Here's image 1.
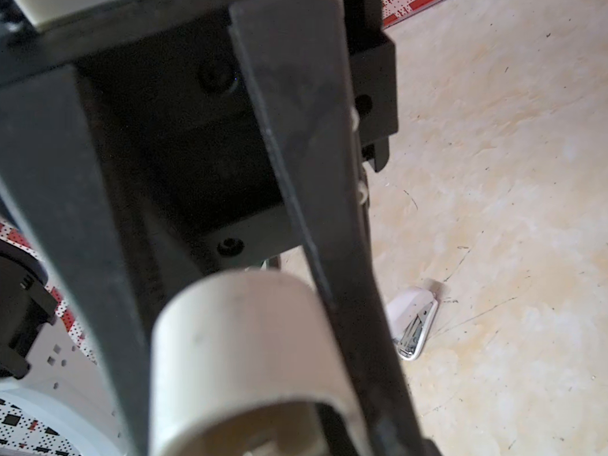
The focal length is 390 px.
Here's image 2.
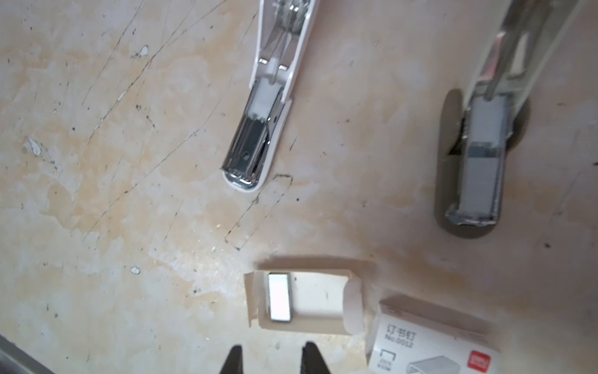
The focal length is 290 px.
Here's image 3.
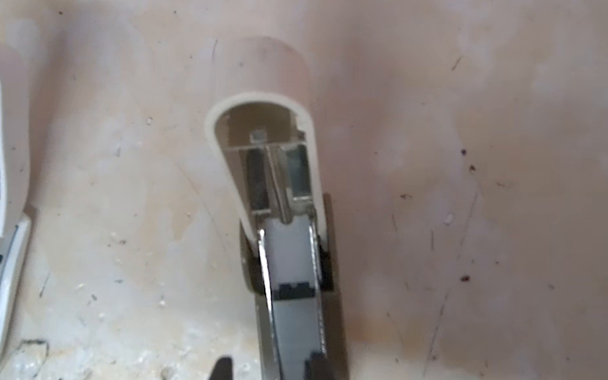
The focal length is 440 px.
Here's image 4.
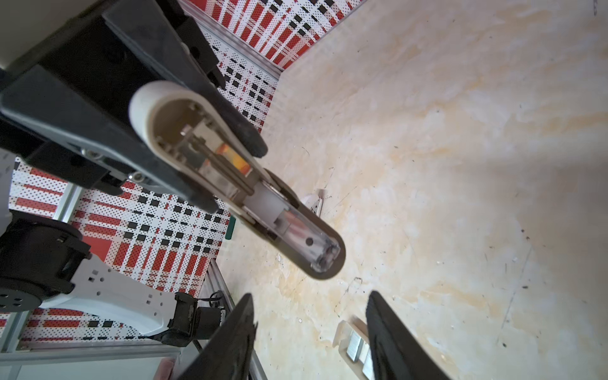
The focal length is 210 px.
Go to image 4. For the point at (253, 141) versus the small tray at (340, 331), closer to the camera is the point at (253, 141).
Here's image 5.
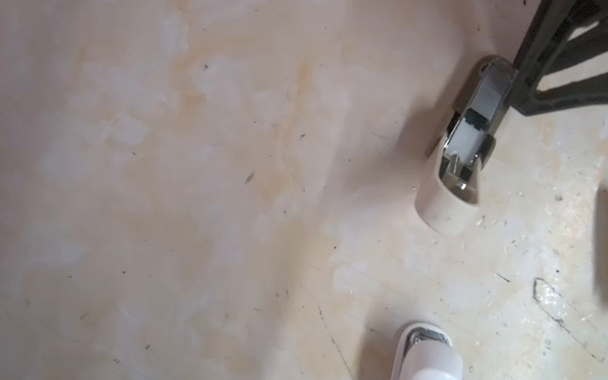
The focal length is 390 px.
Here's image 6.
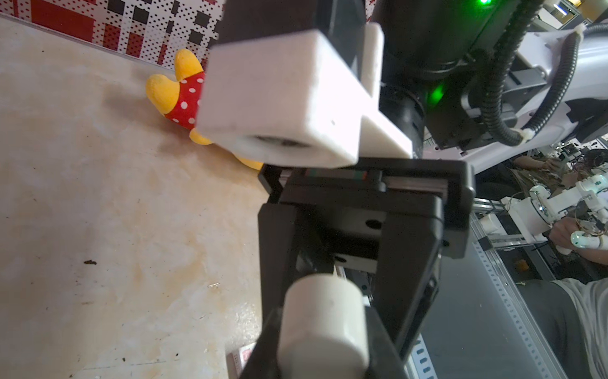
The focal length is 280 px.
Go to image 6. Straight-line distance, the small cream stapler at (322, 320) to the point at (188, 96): 352 mm.
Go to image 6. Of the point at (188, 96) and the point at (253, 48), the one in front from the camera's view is the point at (253, 48).
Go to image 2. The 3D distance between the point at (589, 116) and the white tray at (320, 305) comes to 155 mm.
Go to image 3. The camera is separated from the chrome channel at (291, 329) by 132 mm.
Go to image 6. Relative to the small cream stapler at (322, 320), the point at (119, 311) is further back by 201 mm.
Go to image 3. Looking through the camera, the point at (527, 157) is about 146 mm away.
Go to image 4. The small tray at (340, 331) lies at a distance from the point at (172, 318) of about 359 mm.
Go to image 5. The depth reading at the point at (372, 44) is 215 mm.
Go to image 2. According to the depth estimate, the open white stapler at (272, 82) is 160 mm from the camera.
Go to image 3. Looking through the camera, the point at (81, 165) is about 152 mm away.
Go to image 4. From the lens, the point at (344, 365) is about 241 mm away.
